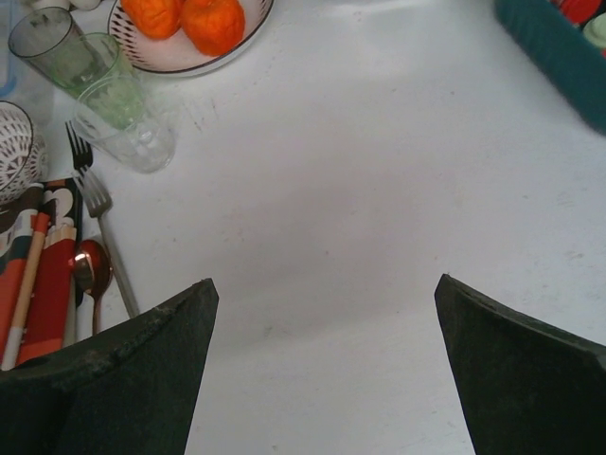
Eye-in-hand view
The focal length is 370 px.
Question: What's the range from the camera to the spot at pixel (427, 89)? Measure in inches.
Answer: 15.1

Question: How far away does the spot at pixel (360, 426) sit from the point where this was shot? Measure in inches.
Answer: 11.2

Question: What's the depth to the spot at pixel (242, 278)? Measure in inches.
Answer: 13.4

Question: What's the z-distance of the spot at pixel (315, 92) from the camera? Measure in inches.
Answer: 15.9

